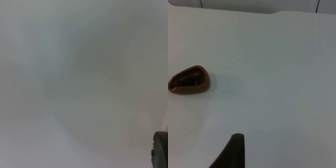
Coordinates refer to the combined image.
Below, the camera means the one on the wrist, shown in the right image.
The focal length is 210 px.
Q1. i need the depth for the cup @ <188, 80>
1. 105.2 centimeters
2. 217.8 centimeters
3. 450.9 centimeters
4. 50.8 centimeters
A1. 4.

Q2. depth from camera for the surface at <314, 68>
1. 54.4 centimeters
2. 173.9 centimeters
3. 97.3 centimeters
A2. 1.

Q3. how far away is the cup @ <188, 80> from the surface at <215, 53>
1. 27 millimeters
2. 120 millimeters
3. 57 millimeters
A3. 2.

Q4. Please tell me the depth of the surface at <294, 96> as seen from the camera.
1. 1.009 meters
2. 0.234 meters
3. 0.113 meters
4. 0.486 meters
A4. 4.

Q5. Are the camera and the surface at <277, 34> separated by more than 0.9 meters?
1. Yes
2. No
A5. 2.

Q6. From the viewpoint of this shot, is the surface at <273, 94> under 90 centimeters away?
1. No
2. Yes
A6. 2.

